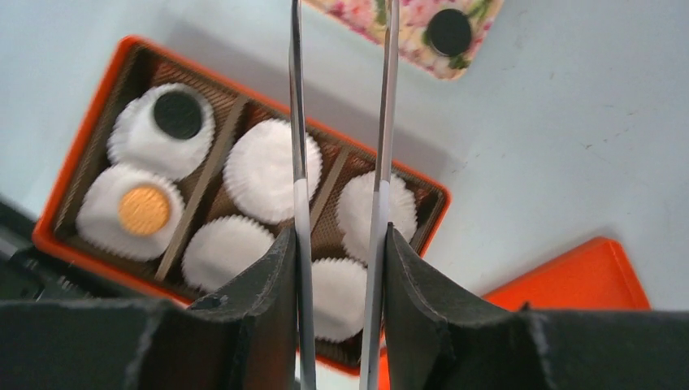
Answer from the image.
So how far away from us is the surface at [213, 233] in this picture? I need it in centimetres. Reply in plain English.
The surface at [213, 233] is at a depth of 34.5 centimetres.
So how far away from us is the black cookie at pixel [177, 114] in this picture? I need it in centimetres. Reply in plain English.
The black cookie at pixel [177, 114] is at a depth of 33.8 centimetres.
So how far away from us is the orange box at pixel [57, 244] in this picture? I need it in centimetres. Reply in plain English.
The orange box at pixel [57, 244] is at a depth of 30.0 centimetres.
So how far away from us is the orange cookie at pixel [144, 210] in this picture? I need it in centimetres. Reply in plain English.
The orange cookie at pixel [144, 210] is at a depth of 34.2 centimetres.
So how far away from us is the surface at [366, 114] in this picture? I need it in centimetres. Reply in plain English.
The surface at [366, 114] is at a depth of 36.6 centimetres.
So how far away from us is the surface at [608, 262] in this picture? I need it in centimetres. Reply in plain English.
The surface at [608, 262] is at a depth of 39.3 centimetres.
